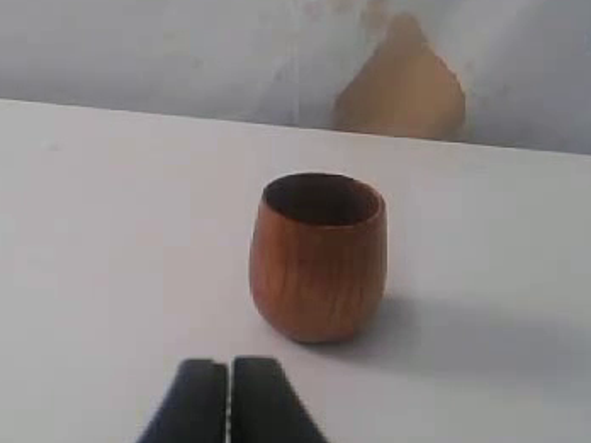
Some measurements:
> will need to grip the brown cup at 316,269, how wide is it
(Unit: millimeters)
About 72 millimeters.
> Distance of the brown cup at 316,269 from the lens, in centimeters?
About 42.6 centimeters.
